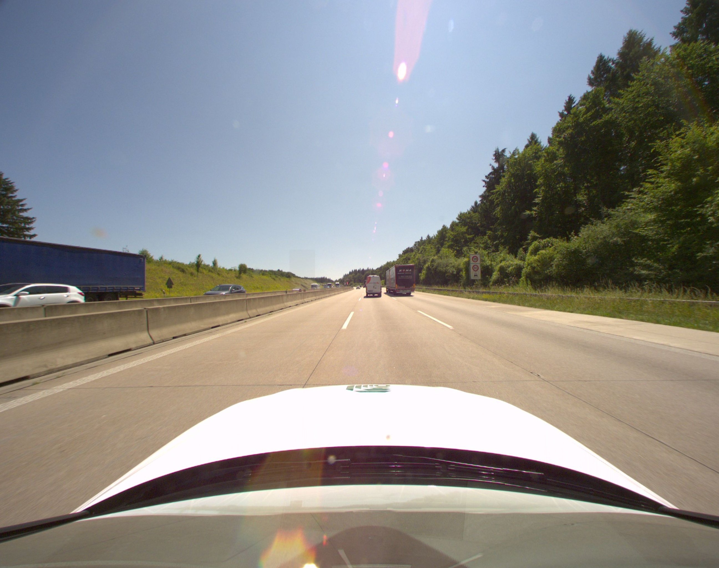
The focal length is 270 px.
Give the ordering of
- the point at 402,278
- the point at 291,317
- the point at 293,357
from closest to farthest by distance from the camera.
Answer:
the point at 293,357 < the point at 291,317 < the point at 402,278

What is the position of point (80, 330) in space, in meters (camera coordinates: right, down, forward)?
(-6.04, 1.02, 5.72)

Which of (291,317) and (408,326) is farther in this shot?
(291,317)

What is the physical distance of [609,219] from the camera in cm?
1678

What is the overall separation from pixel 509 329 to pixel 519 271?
22.2m

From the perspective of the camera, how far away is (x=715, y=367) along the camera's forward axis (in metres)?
4.65

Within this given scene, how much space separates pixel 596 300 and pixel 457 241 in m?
64.7

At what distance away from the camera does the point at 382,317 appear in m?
12.7

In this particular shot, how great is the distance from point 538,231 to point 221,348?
47.2 m

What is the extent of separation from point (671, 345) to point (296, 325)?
10753 millimetres

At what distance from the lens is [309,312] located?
1627 cm

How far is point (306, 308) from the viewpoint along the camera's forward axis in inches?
742

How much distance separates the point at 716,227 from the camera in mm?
10726

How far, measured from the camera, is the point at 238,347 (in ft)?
22.6

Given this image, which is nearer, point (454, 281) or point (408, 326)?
point (408, 326)

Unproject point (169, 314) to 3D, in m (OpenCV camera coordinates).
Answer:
(-6.05, 0.98, 8.33)

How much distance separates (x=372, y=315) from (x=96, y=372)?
1022cm

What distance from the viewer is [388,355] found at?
5.82 meters

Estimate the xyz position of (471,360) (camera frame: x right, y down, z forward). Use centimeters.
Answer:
(209, 151, 525)

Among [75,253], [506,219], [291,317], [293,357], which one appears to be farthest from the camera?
[506,219]

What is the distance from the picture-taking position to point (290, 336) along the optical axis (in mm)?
8380

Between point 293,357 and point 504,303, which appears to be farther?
point 504,303

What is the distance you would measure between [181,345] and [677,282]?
19.1m
